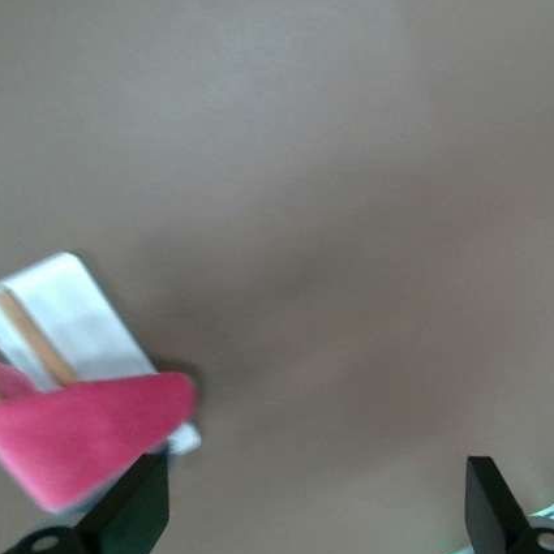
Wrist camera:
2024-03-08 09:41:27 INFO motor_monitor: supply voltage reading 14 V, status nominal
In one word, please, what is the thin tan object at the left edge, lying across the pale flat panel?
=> Stick
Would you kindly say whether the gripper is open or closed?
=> It is open.
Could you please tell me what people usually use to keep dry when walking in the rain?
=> An umbrella or raincoat
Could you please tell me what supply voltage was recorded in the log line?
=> 14 V
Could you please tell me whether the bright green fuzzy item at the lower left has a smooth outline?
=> The fuzzy item at the lower left is actually bright pink, not green, and its outline is fairly smooth.
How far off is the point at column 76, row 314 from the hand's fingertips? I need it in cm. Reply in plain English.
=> The distance from the fingertips to the point at column 76, row 314 is 41.6 centimetres.
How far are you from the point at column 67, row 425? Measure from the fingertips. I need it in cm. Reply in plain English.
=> From the fingertips, the distance to the point at column 67, row 425 comes to 32.5 centimetres.
